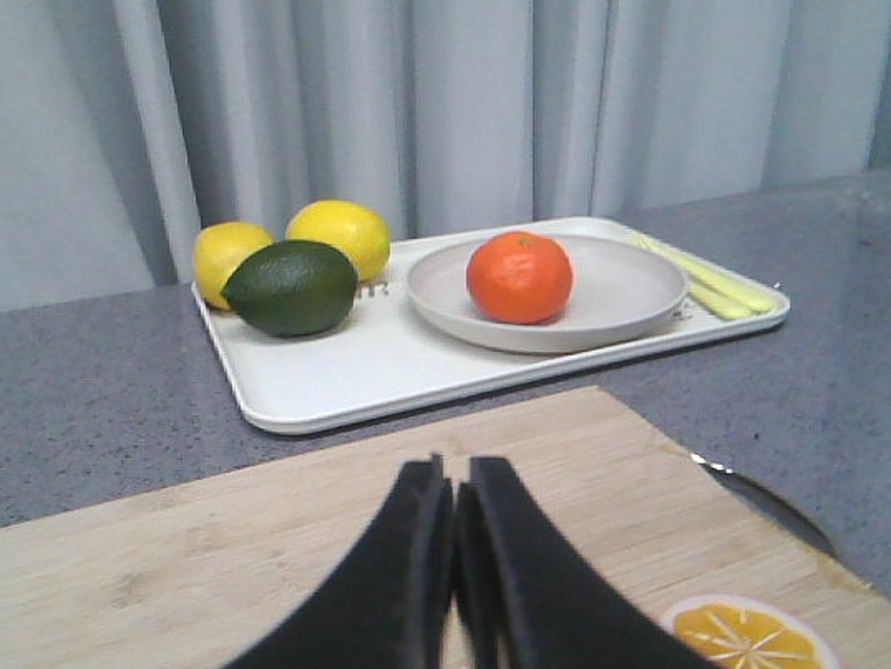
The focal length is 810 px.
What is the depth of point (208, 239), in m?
0.57
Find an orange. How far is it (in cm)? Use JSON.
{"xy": [521, 276], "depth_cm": 52.3}
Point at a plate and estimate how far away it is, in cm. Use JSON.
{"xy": [628, 291], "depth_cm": 61.1}
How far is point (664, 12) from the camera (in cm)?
78.6
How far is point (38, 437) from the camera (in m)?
0.44
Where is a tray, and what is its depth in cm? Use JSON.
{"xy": [384, 362], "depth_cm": 51.2}
